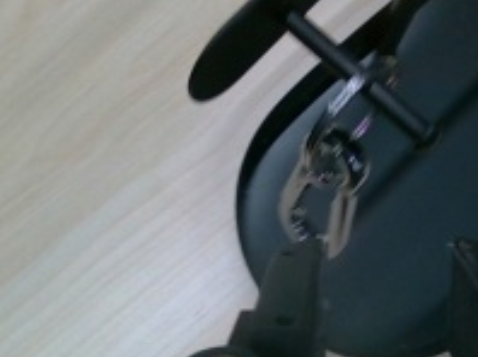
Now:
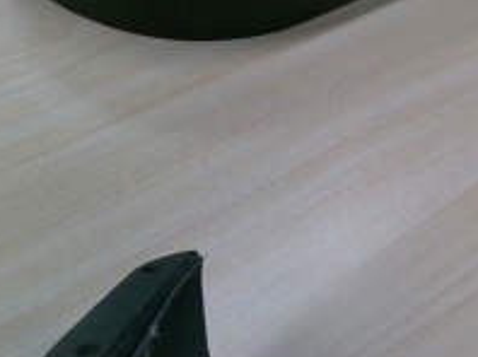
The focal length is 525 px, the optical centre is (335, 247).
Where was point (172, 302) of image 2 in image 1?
on the gripper
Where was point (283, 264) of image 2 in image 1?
out of view
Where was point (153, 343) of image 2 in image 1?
on the gripper
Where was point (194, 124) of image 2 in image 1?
out of view
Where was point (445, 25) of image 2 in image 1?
out of view
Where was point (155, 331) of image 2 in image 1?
on the gripper
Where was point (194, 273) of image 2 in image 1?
on the gripper
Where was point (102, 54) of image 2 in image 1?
out of view
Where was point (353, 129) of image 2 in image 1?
out of view
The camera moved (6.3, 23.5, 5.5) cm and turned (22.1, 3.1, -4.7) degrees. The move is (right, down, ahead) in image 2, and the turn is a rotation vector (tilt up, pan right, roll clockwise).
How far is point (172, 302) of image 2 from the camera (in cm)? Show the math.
In image 1: it moves with the camera, so can't triangulate
Estimated depth: about 8.2 cm
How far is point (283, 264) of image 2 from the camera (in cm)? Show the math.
In image 1: out of view, so can't triangulate
Estimated depth: about 15.0 cm
